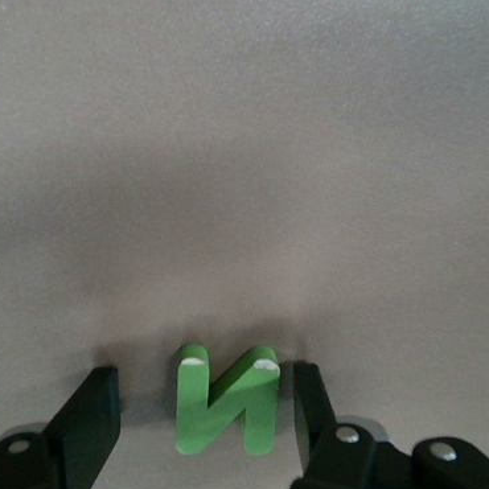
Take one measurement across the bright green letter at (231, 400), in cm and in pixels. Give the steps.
Real size ≈ 2.9 cm
Opposite edges: (178, 399), (277, 401)
Size in pixels = sqrt((277 - 178)^2 + (401 - 399)^2) = 99 px
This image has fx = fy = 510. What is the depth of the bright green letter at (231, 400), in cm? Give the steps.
Depth = focal length * real size / size in pixels = 510 * 2.9 / 99 = 14.9 cm
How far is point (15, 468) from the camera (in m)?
0.103
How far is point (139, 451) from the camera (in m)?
0.162
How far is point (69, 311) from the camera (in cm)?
14.9
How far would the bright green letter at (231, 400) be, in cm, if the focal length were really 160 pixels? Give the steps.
Depth = focal length * real size / size in pixels = 160 * 2.9 / 99 = 4.7 cm
